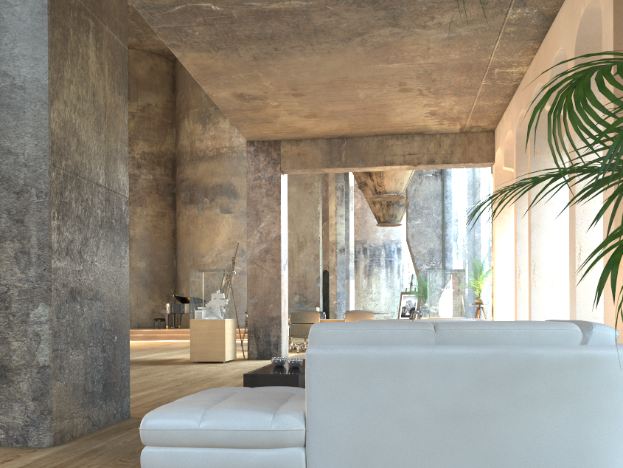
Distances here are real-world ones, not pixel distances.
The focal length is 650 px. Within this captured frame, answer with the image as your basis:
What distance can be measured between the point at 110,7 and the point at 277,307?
7154mm

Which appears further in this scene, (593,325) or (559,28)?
(559,28)

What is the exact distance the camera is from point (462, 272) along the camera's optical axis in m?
55.4

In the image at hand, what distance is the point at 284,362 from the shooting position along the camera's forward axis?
4784 millimetres

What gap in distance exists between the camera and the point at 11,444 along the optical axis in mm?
3639

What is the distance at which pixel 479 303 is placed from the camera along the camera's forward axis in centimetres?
1155

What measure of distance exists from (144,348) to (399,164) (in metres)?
8.40

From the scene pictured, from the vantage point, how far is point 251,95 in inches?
370

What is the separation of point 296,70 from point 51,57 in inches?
192

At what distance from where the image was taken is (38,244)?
3.76 metres

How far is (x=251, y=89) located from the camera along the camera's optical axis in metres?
9.17

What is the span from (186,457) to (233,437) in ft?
0.71

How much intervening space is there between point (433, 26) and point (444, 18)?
0.72 ft

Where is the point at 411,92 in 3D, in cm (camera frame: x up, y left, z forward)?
(194, -139, 933)

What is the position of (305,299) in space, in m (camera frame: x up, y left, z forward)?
(-1.85, 0.17, 18.27)

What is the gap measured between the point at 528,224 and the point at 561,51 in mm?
2194

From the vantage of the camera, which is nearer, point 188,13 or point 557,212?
point 188,13

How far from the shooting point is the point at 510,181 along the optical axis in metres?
11.1

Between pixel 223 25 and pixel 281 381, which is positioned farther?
pixel 223 25

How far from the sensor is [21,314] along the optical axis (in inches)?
147

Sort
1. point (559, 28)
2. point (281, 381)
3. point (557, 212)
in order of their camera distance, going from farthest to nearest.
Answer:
point (557, 212) > point (559, 28) > point (281, 381)

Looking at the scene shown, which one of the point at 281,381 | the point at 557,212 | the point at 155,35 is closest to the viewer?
the point at 281,381

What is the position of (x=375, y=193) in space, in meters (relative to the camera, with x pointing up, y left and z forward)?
(0.95, -1.55, 15.96)
